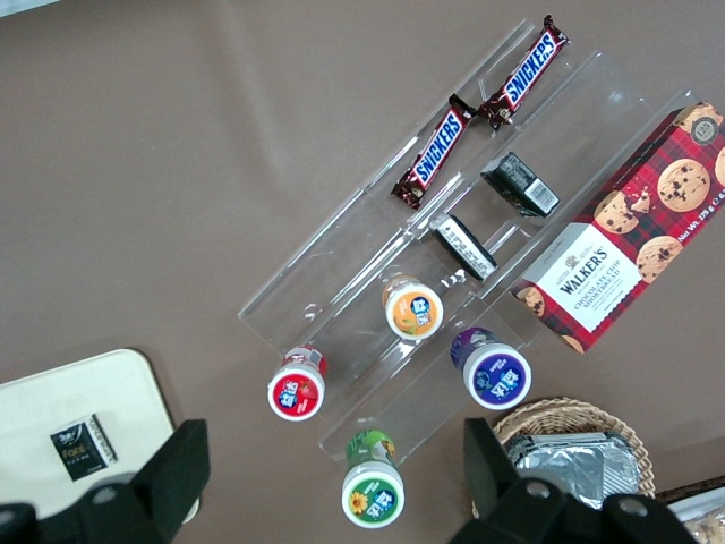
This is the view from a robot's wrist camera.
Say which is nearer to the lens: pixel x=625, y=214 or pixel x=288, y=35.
pixel x=625, y=214

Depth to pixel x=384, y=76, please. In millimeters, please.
544 millimeters

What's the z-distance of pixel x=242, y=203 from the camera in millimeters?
555 millimeters

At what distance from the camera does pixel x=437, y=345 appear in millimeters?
567 millimeters

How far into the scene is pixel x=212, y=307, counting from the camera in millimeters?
568 millimeters

